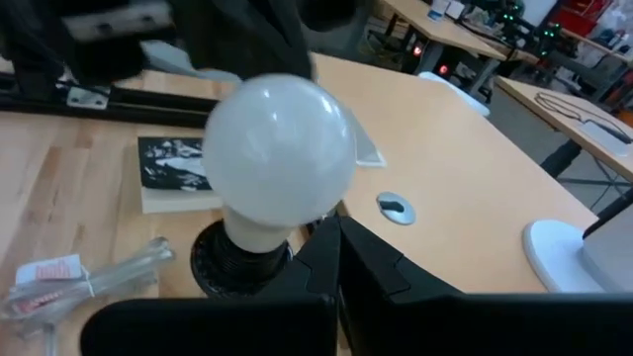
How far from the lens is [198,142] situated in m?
0.507

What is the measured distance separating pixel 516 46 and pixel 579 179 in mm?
1356

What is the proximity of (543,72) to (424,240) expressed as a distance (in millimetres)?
4408

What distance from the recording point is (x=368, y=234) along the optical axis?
3.53 inches

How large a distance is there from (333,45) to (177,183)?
11.053ft

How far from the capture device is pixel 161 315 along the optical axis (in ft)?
0.111

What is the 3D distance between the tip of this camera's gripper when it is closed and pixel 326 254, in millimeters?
34

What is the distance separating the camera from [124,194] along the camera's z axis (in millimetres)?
413

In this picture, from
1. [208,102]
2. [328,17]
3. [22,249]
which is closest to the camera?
[328,17]

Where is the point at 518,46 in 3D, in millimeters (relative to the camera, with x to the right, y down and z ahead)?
(1904, -1209, 2982)

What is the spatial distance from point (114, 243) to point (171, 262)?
0.067 meters

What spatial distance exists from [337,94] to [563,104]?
49.39 inches

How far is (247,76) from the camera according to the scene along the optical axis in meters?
0.177

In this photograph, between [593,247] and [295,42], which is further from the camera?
[593,247]

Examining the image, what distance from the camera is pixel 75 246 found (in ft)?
1.124

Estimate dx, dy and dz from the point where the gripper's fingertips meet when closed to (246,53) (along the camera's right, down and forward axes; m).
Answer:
(-0.046, -0.082, 0.058)

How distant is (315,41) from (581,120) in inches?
103.11

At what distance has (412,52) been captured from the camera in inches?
127.79

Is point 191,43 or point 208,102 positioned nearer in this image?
point 191,43

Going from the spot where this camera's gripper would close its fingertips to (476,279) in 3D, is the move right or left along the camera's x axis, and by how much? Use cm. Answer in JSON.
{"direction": "right", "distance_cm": 24.3}

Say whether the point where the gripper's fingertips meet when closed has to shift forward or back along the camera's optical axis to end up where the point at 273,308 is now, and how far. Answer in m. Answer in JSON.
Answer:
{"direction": "back", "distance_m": 0.074}

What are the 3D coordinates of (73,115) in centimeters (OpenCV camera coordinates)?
(-36.6, -9.2, 48.2)

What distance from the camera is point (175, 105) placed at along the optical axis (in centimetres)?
56.7

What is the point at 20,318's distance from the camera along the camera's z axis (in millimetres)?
282

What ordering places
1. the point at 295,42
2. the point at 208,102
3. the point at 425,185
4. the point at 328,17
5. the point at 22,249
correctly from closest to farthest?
the point at 295,42 → the point at 328,17 → the point at 22,249 → the point at 208,102 → the point at 425,185

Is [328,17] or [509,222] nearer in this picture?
[328,17]

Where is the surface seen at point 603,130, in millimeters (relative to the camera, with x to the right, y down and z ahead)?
(1185, -189, 1308)
